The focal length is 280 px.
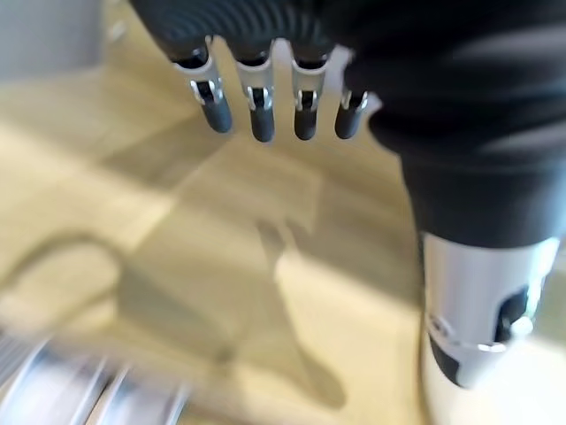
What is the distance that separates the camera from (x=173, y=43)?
75 mm

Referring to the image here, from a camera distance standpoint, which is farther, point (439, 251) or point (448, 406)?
point (448, 406)

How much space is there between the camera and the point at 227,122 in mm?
155

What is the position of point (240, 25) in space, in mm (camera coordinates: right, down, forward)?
(-11, -46, 63)

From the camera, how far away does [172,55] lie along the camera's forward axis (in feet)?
0.306

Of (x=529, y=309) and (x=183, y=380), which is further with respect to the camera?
(x=183, y=380)

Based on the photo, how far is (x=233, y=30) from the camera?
0.065 meters

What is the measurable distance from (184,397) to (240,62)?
0.163 metres

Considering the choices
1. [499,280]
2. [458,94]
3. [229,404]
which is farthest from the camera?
[229,404]

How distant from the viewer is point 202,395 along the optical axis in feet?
0.464

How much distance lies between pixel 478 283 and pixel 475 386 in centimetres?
5.6

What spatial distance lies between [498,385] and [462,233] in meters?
0.184

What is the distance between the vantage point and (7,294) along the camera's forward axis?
0.138m

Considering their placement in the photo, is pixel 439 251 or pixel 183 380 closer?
pixel 439 251

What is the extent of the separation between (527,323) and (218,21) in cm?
11.4

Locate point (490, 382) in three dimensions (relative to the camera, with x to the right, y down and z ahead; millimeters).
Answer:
(131, 101, 180)

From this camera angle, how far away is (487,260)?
0.066m

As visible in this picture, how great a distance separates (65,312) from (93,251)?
0.036 m

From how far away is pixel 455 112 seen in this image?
0.051m

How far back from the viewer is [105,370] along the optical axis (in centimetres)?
15.6

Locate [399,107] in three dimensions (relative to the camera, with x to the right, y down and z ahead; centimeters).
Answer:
(2.3, -2.5, 5.7)

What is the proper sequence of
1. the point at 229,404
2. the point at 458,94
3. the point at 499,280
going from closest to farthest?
the point at 458,94 → the point at 499,280 → the point at 229,404
